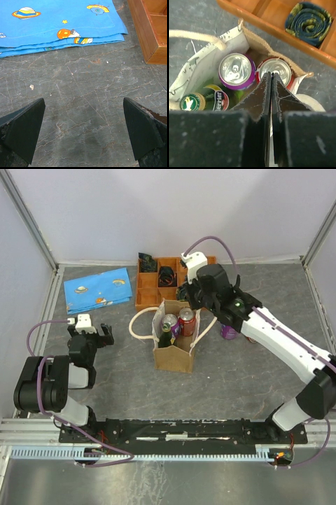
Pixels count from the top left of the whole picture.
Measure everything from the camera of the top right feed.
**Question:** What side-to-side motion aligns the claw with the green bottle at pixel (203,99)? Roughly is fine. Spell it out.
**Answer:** Left by eighty-six millimetres

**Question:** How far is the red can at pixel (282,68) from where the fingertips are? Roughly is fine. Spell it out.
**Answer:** One hundred forty-nine millimetres

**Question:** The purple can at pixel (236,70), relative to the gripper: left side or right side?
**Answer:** Left

